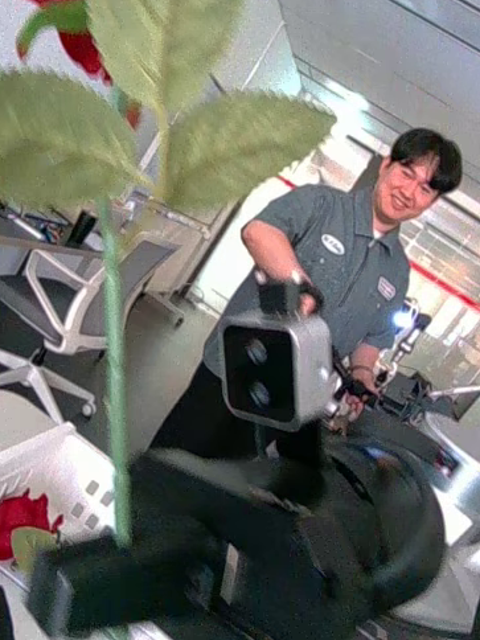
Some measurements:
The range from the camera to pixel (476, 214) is 484 cm.
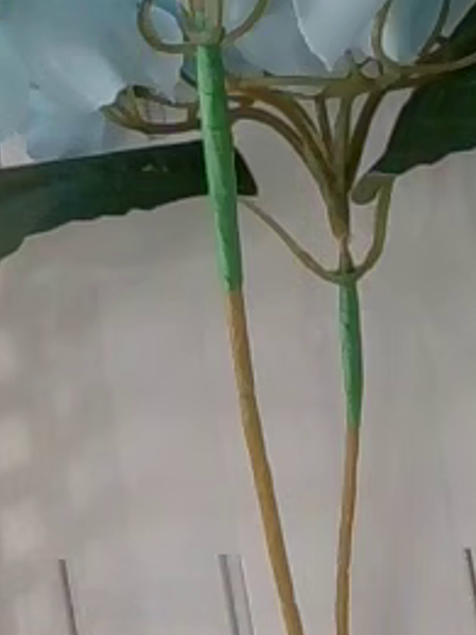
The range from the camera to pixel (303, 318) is 23 cm.
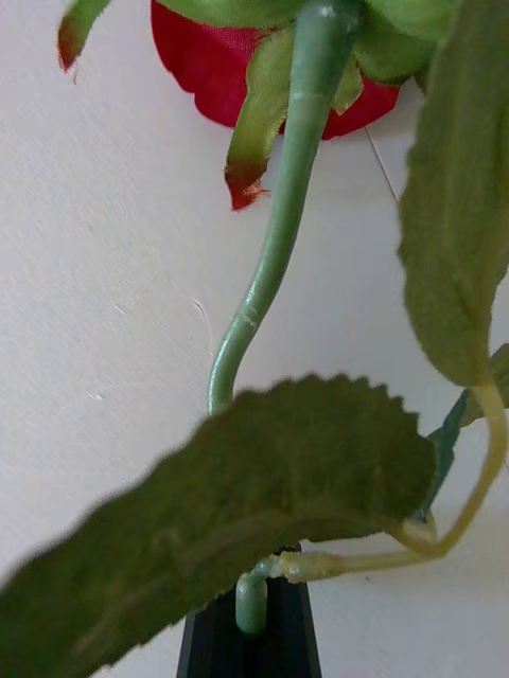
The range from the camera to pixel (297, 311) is 11 cm.
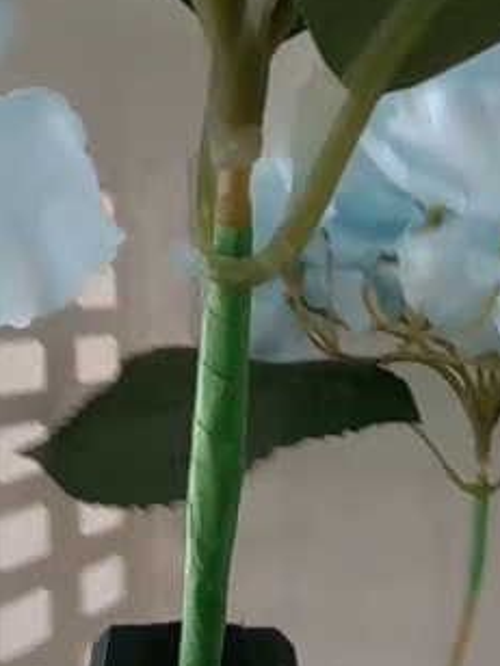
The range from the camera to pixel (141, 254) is 31 cm.
